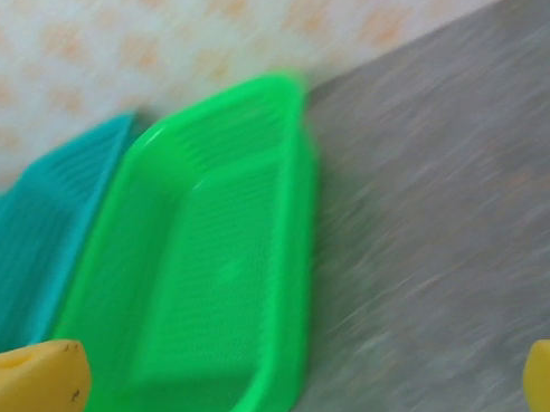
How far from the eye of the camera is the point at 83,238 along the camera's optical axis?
47.9cm

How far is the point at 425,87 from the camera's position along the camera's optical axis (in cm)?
47.8

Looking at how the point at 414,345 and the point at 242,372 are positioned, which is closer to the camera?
the point at 414,345

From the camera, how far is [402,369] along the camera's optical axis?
326mm

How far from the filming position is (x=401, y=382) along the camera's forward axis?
321mm

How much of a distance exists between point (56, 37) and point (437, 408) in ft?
1.909

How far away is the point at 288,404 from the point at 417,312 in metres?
0.125

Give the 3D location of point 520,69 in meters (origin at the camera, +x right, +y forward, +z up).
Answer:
(0.247, 0.419, 0.137)

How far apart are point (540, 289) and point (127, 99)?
1.818ft

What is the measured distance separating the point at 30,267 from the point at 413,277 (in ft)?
1.860

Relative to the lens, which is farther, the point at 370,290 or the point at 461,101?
the point at 461,101

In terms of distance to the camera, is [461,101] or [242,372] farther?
[461,101]

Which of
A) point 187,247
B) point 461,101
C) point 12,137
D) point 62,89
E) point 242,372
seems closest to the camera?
point 242,372

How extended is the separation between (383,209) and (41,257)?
536 millimetres

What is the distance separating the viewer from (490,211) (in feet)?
1.165

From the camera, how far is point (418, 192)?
0.406 metres

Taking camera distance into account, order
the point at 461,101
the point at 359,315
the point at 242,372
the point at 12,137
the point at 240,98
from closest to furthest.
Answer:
the point at 359,315
the point at 242,372
the point at 461,101
the point at 240,98
the point at 12,137

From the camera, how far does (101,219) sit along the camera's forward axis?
0.500 meters

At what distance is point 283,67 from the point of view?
578mm

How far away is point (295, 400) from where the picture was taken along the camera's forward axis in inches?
14.04

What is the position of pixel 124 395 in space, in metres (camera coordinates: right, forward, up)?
(-0.149, 0.448, -0.189)

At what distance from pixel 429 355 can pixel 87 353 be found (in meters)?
0.322

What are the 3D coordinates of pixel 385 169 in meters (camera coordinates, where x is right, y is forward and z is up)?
(0.114, 0.445, 0.038)
